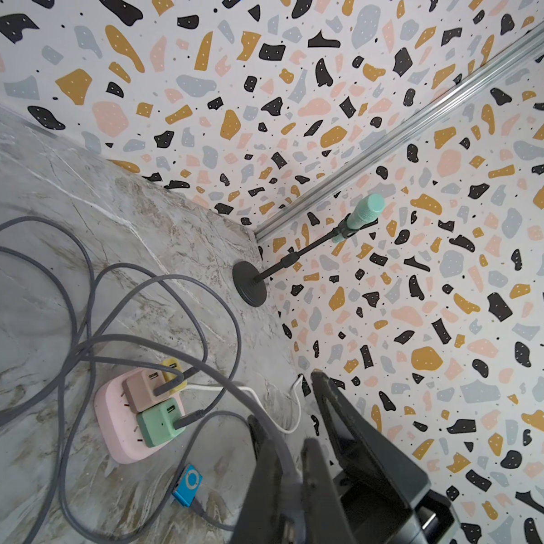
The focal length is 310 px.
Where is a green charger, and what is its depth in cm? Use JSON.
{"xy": [157, 418], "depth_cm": 35.0}
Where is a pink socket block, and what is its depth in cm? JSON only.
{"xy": [118, 425], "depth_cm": 34.8}
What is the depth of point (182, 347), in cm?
51.1
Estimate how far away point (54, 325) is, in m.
0.365
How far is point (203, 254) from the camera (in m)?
0.663
